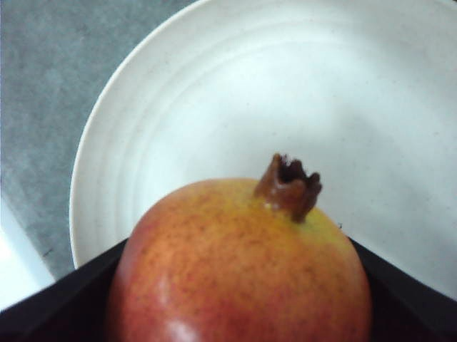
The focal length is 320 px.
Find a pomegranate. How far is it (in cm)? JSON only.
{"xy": [239, 264], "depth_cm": 6.8}
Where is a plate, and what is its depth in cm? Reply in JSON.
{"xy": [179, 107], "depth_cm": 15.5}
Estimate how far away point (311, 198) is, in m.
0.07
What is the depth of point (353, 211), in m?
0.14
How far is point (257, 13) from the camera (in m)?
0.13
